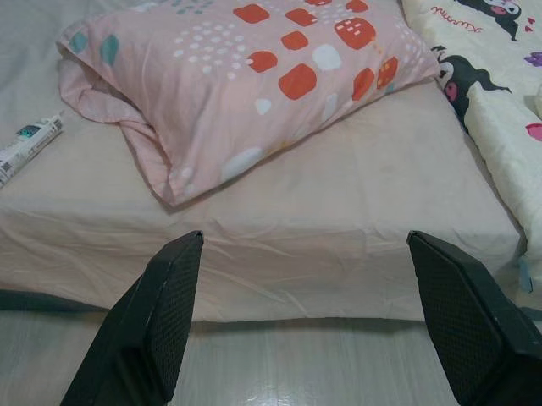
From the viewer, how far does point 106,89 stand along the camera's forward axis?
1.814 ft

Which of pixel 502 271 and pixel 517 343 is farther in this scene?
pixel 502 271

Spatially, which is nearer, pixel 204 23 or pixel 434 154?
pixel 204 23

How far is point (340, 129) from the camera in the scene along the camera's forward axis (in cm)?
61.7

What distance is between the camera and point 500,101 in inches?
26.65

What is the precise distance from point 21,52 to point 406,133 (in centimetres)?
70.5

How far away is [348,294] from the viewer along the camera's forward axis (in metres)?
0.60

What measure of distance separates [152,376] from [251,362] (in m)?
0.71

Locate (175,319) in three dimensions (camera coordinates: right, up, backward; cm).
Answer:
(-2.2, -2.8, -8.1)

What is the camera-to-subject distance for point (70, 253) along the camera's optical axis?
1.576ft

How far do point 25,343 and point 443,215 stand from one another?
79.8 cm

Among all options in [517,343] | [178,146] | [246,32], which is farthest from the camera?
[246,32]

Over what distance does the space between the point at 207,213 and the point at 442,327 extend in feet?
1.33

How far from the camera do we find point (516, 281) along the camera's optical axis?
1.895ft

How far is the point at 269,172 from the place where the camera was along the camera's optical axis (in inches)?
20.81

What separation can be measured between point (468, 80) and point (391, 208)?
1.252 ft

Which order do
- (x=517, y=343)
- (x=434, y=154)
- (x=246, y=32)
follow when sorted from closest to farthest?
1. (x=517, y=343)
2. (x=246, y=32)
3. (x=434, y=154)

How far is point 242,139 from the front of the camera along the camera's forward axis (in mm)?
457

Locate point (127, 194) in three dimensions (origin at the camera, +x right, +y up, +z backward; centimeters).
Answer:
(-19.6, 0.9, -47.1)

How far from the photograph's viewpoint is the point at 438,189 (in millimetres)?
568

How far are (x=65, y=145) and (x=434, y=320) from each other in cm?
54.6

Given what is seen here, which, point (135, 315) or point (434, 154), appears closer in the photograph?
point (135, 315)

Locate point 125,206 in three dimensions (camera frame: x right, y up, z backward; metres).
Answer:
(-0.194, -0.008, -0.460)
